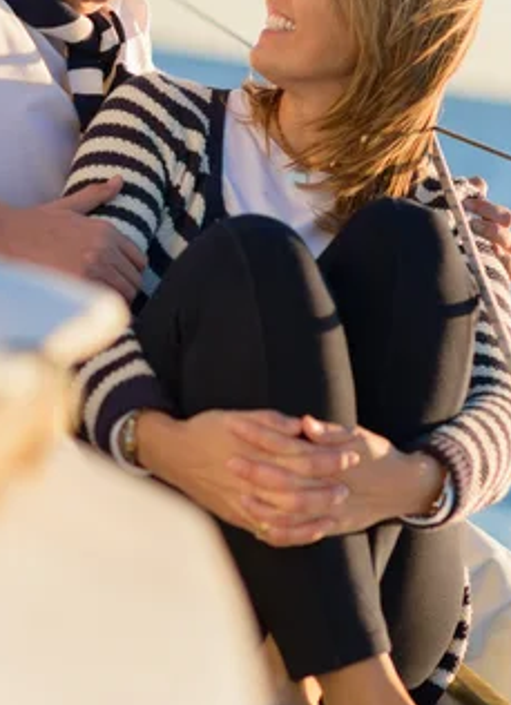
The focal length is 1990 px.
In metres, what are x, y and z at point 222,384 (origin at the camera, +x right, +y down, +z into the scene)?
(-0.03, 0.03, 1.55)

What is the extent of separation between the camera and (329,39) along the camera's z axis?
1824 millimetres

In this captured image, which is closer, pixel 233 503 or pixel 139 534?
pixel 139 534

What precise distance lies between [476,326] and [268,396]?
270mm

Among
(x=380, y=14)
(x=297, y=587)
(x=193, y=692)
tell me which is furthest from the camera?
(x=380, y=14)

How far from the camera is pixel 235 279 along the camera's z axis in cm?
152

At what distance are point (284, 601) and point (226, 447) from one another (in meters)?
0.12

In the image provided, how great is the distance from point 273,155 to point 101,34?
0.32 meters

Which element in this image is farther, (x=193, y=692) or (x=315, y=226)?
(x=315, y=226)

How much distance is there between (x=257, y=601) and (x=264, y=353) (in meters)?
0.18

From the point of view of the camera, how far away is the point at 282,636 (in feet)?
4.86

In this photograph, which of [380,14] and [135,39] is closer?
[380,14]

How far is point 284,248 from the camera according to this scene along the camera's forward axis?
151 centimetres

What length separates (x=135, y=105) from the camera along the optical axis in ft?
6.03

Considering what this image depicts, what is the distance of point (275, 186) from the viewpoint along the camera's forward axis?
186 centimetres

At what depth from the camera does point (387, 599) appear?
1.62 m

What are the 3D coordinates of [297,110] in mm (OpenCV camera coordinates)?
(40, -226, 1858)

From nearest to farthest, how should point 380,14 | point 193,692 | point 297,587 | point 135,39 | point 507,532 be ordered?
1. point 193,692
2. point 297,587
3. point 380,14
4. point 135,39
5. point 507,532

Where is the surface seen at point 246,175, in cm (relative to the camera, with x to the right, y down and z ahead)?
(-1, -17, 185)

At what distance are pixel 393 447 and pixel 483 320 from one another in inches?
9.5

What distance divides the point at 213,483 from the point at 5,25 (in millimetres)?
664

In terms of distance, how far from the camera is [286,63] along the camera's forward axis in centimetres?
183

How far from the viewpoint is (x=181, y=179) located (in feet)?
6.03
